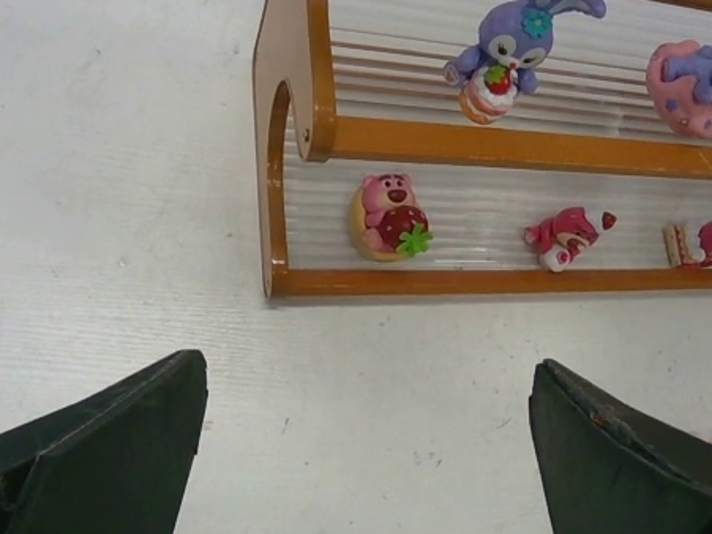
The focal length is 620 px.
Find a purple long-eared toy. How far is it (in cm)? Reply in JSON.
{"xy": [513, 33], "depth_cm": 28.9}
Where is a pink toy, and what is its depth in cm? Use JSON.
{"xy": [567, 234], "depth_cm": 46.8}
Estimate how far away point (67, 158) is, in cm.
40.5
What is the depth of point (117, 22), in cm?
43.5
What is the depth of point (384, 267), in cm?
46.0
